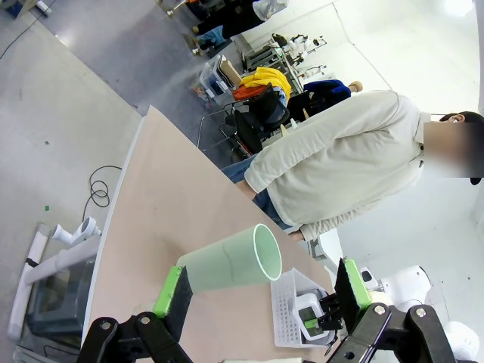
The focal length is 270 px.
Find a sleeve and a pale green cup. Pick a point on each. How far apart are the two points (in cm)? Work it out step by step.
Sleeve: at (367, 113), depth: about 69.6 cm
Pale green cup: at (244, 259), depth: about 37.2 cm
Offset across the image: about 46.8 cm
Depth offset = 69.6 - 37.2 = 32.4 cm
Total distance = sqrt(offset across the image^2 + depth offset^2) = sqrt(46.8^2 + 32.4^2) = 56.9 cm
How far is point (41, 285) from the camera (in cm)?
80.5
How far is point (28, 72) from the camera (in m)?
1.04
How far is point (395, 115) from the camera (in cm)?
69.0
